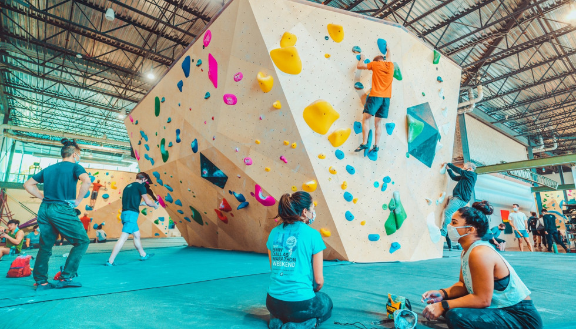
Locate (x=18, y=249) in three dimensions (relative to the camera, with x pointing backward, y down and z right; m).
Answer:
(-6.23, 1.81, -5.70)

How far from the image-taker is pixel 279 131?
13.3ft

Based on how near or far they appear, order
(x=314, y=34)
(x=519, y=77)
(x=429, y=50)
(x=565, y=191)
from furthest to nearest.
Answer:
(x=565, y=191)
(x=519, y=77)
(x=429, y=50)
(x=314, y=34)

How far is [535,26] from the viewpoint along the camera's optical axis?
9.29 metres

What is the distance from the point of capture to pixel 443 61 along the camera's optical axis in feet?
17.7

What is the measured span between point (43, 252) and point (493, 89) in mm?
16375

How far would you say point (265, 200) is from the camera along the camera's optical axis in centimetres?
448

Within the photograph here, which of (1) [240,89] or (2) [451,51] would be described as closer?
(1) [240,89]

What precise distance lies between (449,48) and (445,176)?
7.41 m

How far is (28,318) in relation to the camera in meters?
1.83

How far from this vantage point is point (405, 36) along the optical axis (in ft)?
15.2

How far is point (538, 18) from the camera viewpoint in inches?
342

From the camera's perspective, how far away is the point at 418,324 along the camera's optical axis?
1.68 m

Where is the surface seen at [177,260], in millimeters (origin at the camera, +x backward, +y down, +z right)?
(-4746, 1548, -1784)

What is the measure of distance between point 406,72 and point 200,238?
19.0ft

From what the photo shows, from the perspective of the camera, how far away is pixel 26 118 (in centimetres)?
1775

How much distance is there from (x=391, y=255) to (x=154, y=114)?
5210mm

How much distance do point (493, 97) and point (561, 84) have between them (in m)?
2.71

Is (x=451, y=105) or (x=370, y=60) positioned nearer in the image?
(x=370, y=60)

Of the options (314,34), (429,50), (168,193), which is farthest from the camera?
(168,193)

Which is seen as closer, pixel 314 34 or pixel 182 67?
pixel 314 34

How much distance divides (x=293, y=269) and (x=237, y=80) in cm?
326

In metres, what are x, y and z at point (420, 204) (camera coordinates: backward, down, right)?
(-4.77, 0.65, 2.15)
